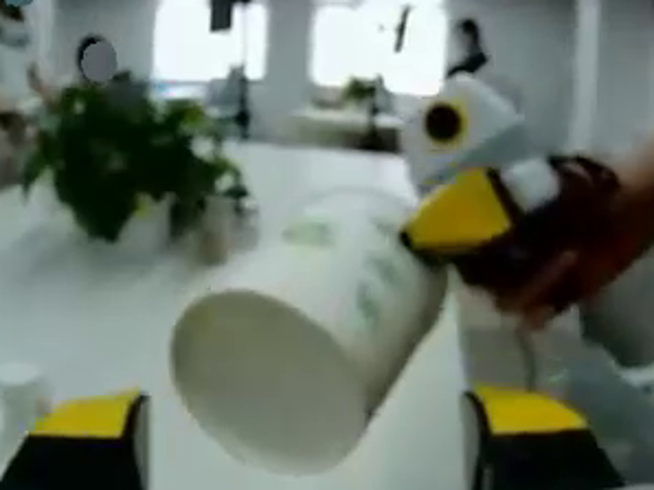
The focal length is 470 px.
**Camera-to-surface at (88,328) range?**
The range from the camera to the surface at (88,328) is 1.9 feet.

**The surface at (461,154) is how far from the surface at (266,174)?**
In the real scene, the surface at (266,174) and the surface at (461,154) are separated by 4.2 feet, point to point.

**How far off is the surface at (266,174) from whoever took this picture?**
Judging by eye, the surface at (266,174) is 4.9 feet from the camera.

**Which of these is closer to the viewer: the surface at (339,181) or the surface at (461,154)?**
Comparing how far the surface at (339,181) and the surface at (461,154) are from the camera, the nearer is the surface at (461,154).

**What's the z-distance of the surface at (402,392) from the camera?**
The depth at the surface at (402,392) is 1.7 feet.

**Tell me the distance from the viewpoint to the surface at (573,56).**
Judging by eye, the surface at (573,56) is 14.4 feet from the camera.

